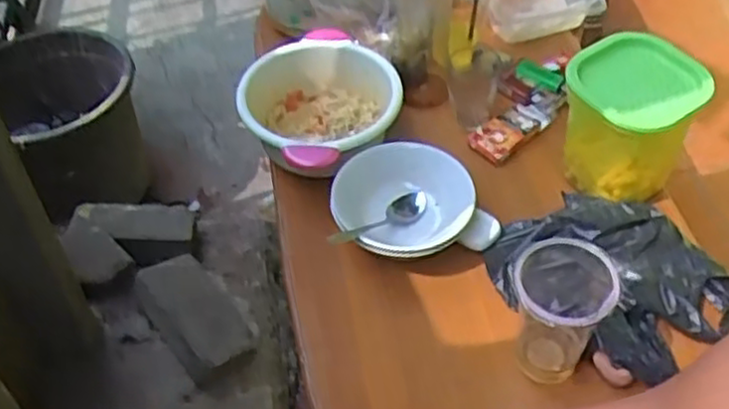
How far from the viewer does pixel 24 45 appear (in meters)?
1.402

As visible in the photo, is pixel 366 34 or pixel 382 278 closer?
pixel 382 278

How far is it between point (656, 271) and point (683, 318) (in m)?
0.054

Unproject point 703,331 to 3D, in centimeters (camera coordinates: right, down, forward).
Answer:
(34.1, 12.7, 75.1)

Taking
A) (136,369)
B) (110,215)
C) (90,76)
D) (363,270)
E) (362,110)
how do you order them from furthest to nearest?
1. (90,76)
2. (110,215)
3. (136,369)
4. (362,110)
5. (363,270)

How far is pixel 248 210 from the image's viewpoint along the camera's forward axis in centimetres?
149.8

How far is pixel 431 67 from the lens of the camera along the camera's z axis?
1.068m

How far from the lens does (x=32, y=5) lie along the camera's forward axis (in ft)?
6.035

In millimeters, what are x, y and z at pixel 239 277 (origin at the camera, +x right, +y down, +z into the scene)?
(-215, 126, 1288)

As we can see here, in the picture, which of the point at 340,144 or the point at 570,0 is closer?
the point at 340,144

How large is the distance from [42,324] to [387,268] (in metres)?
0.492

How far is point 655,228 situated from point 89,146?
38.01 inches

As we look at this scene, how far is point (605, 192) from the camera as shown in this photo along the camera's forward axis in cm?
85.4

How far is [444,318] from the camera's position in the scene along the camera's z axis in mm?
781

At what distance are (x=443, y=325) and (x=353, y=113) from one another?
0.320 meters

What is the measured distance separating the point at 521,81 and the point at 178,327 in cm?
59.8

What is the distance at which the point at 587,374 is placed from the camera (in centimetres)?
72.4

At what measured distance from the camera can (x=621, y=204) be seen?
840 mm

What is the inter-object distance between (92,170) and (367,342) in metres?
0.820

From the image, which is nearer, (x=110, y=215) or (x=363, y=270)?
(x=363, y=270)

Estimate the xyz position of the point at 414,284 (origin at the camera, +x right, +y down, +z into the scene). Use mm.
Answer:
(54, 86, 806)

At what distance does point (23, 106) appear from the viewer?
4.634ft

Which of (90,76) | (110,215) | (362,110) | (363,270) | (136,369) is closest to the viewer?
(363,270)
